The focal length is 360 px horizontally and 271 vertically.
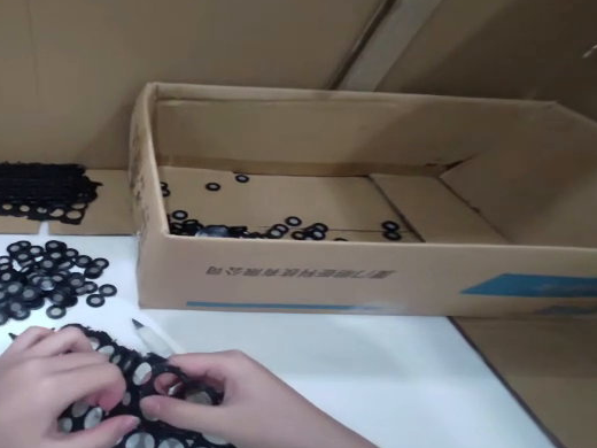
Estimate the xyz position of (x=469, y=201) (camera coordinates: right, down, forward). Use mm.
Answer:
(207, -36, 656)

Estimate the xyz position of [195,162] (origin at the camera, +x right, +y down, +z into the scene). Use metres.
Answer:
(-0.132, -0.118, 0.512)

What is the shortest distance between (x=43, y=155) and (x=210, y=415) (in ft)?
1.518

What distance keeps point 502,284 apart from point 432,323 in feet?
0.310

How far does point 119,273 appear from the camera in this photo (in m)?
0.350

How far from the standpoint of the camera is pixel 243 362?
0.755 feet

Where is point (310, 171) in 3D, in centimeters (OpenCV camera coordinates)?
(1.3, -10.0, 59.8)

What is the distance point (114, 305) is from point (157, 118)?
0.301 meters

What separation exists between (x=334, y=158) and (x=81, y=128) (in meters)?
0.354

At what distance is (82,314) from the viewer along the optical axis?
0.963 ft

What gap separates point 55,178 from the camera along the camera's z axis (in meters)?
0.421

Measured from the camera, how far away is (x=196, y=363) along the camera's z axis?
22.3 cm

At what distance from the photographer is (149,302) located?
1.033ft

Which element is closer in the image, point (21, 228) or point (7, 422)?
point (7, 422)

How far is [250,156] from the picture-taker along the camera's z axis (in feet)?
1.767

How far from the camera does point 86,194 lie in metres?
0.421

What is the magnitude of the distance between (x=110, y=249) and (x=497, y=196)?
502 mm

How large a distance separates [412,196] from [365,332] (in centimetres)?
37.0

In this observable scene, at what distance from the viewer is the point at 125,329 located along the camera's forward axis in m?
0.301
